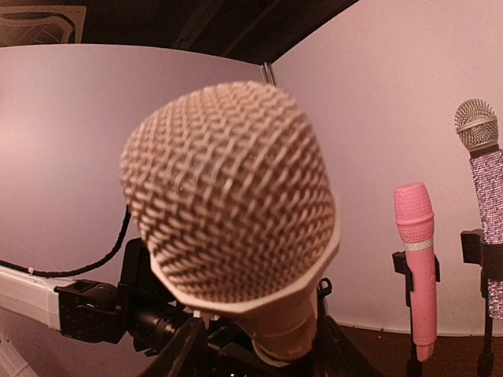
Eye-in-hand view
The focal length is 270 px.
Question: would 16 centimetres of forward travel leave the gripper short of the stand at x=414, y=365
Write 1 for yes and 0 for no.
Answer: 0

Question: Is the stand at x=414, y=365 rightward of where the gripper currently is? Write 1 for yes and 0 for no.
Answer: 1

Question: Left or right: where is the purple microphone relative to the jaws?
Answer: Right.

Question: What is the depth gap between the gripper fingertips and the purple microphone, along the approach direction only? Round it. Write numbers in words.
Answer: Fourteen centimetres.

